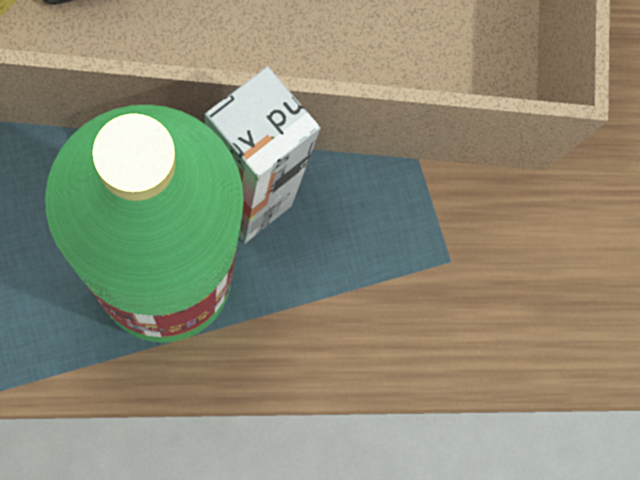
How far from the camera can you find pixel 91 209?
43.7 centimetres

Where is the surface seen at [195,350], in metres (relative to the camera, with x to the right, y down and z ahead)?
(-0.082, 0.073, 0.700)

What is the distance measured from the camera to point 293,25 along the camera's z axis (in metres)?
0.75

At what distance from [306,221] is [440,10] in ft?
0.60

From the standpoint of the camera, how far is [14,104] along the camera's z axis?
0.68m

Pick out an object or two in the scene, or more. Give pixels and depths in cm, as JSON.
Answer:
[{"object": "box", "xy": [265, 146], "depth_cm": 53.6}]

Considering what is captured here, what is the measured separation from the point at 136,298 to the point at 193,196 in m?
0.07

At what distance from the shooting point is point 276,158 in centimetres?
53.5

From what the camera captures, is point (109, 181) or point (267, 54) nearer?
point (109, 181)

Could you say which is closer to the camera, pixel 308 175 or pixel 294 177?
pixel 294 177

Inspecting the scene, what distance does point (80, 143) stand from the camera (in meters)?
0.46

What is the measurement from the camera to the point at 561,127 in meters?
0.65

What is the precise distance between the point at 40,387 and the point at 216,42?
261 millimetres

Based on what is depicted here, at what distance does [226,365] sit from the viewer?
70.0cm

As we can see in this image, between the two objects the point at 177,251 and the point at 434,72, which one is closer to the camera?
the point at 177,251

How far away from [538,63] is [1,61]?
37.1 cm

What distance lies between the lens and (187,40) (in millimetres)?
735

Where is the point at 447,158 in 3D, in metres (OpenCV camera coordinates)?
(0.088, -0.056, 0.734)
